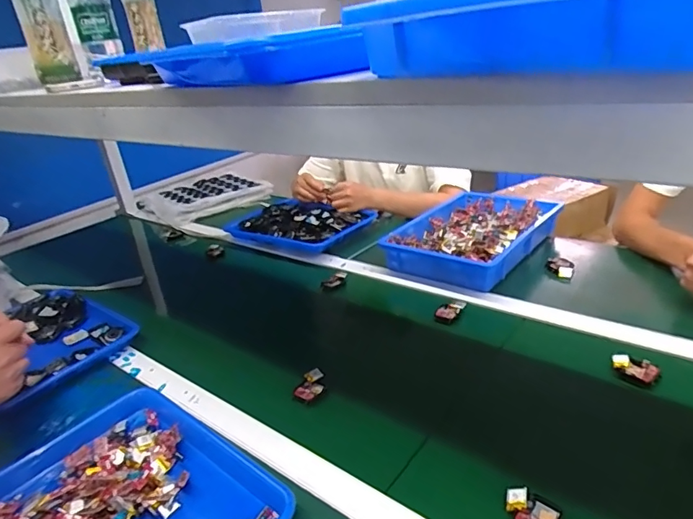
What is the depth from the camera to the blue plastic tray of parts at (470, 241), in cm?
100.2
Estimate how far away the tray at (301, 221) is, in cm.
118.0
